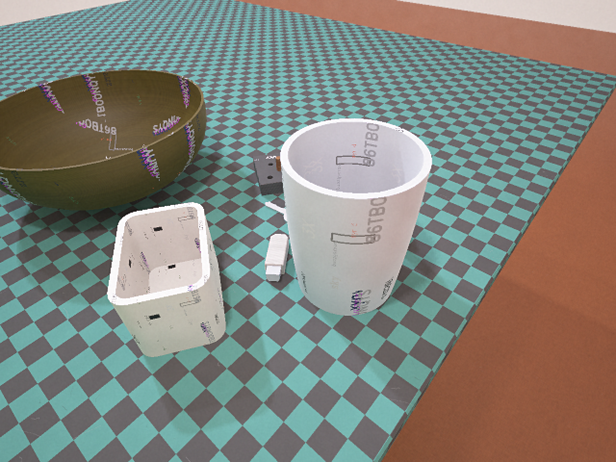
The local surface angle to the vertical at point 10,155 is 30°.
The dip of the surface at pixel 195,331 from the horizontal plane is 90°.
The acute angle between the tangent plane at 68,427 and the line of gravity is 90°.
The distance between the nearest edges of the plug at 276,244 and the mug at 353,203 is 1.1 cm.
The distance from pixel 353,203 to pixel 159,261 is 20.7 cm.
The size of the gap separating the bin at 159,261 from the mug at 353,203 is 6.1 cm.
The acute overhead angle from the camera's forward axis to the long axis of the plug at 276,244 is 5°.
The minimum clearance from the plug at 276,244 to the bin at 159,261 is 4.0 cm.
